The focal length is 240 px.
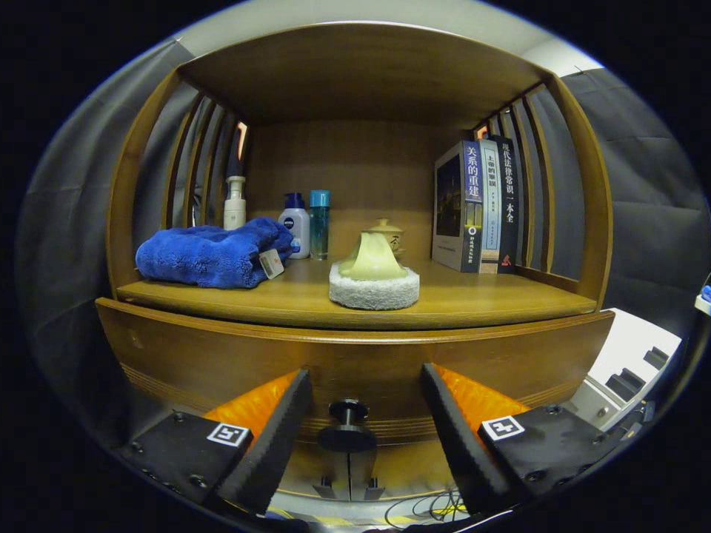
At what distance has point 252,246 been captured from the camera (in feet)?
0.75

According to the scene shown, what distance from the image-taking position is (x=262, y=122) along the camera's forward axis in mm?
470

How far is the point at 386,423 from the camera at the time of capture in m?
0.15

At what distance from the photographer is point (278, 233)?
1.082 ft

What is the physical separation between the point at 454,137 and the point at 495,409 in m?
0.62

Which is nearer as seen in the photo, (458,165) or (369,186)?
(458,165)

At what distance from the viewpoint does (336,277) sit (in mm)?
193

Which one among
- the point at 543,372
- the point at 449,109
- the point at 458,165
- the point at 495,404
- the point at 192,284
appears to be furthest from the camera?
the point at 449,109

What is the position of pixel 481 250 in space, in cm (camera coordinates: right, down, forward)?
(19.4, -3.0, 34.0)

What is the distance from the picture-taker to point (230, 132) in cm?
38.8

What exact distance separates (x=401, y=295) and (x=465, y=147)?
1.037 feet

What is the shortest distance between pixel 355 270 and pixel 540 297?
19.7 cm

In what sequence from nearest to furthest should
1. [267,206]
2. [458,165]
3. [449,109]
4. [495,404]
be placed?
[495,404] → [458,165] → [449,109] → [267,206]

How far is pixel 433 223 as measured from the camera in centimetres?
49.5

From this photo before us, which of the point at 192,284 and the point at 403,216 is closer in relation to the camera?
the point at 192,284

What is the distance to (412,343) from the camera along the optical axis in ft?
0.47

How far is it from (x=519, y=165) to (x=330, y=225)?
408 millimetres

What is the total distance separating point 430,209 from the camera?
20.20 inches

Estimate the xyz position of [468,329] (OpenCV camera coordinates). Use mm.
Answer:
(83, 52, 158)

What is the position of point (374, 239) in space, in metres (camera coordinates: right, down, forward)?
(0.016, -0.026, 0.204)

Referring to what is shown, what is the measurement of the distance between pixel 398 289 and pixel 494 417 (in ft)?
0.40

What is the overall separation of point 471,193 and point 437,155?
238 millimetres

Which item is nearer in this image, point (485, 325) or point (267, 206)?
point (485, 325)
